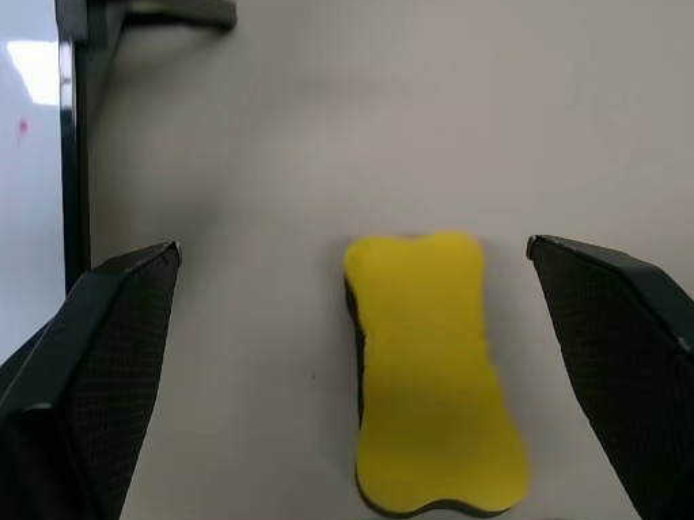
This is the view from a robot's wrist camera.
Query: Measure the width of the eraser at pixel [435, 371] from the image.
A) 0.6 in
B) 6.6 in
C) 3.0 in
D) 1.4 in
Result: D
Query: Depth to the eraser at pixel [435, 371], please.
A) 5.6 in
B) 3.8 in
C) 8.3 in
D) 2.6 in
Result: A
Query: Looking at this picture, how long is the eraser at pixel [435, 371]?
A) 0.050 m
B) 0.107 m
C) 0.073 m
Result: C
